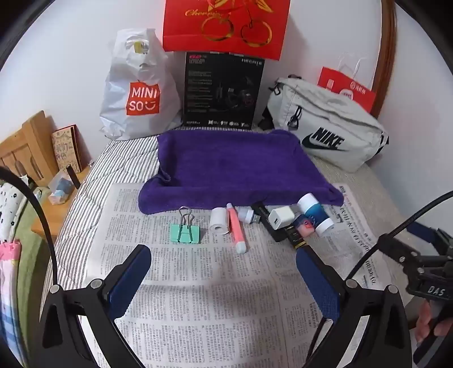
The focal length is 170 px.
1. Find the real distance, not the image one, between the pink highlighter at (x=241, y=248) and the newspaper at (x=206, y=306). Report lengths in centimetres. Answer in JSON.
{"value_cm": 9.2}
